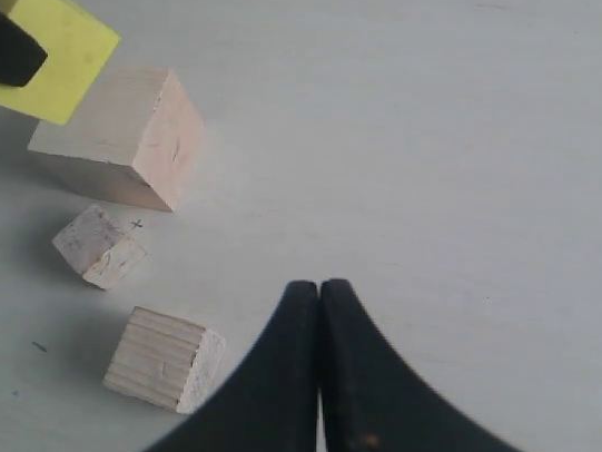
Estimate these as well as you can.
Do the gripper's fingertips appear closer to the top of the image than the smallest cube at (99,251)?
no
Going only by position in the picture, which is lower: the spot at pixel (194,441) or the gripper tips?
the spot at pixel (194,441)
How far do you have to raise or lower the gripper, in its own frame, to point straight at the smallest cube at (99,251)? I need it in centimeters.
down 11.0 centimeters
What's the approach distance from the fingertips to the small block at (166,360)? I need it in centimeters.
17.0 centimeters
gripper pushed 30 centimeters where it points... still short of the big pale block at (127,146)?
no
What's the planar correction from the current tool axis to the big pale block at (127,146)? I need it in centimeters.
left 12.0 centimeters, down 3.9 centimeters
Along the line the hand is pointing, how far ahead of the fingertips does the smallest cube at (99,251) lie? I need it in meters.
0.234 meters
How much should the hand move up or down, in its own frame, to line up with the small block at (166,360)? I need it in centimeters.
down 14.9 centimeters
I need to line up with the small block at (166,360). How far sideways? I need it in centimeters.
left 8.7 centimeters
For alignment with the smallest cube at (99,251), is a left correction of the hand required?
yes
